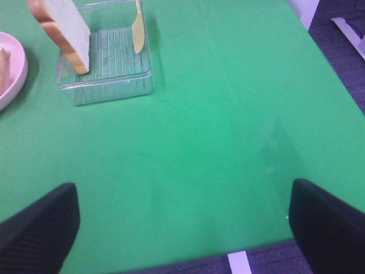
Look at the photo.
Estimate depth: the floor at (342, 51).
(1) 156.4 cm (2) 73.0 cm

1

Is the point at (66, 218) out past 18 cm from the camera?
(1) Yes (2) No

2

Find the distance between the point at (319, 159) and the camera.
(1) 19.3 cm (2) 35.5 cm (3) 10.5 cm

2

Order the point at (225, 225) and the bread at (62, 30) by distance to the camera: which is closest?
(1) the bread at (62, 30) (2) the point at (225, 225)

2

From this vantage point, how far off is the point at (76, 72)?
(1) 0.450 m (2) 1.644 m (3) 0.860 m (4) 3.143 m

1

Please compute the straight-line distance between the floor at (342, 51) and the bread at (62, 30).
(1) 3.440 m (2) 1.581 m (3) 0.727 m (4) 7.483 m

2

